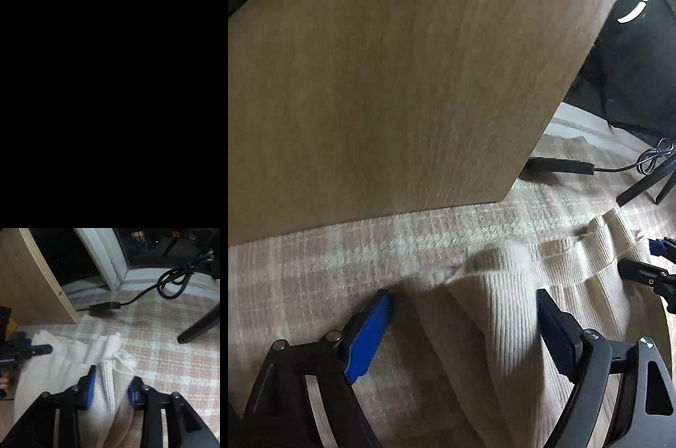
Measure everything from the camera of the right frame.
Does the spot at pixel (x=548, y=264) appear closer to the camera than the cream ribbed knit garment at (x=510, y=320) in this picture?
no
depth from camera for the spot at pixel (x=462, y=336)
9.9 centimetres
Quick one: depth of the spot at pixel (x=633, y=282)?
14.2 centimetres
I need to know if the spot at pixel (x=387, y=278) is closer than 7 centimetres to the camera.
no
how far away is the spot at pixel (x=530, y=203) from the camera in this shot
16.7 centimetres
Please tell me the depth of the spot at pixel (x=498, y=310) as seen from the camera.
8.4 centimetres
